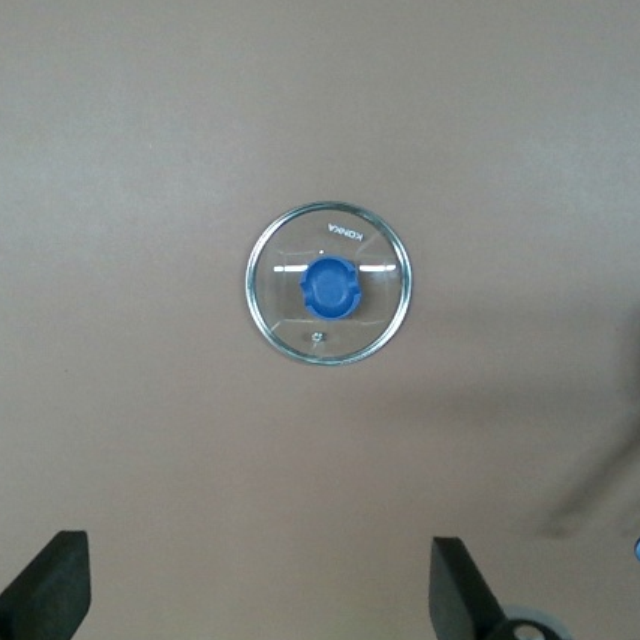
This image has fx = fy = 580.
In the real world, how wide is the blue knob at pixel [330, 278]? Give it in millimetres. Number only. 55
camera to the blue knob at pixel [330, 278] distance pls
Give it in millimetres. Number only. 558
